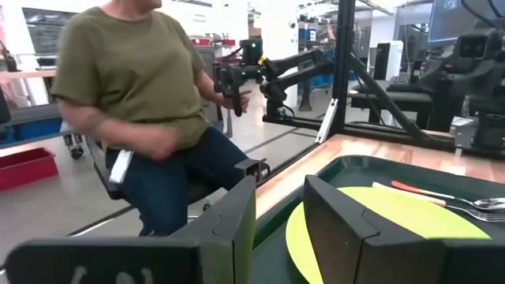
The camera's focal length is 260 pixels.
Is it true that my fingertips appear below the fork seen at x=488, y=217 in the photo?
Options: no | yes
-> no
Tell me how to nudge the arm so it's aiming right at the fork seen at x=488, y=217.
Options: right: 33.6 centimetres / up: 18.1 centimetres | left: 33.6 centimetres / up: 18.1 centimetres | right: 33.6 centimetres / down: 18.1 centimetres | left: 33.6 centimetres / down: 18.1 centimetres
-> right: 33.6 centimetres / down: 18.1 centimetres
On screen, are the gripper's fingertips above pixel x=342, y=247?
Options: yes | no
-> yes
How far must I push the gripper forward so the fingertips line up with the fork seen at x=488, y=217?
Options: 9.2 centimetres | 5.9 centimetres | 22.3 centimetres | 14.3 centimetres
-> 22.3 centimetres
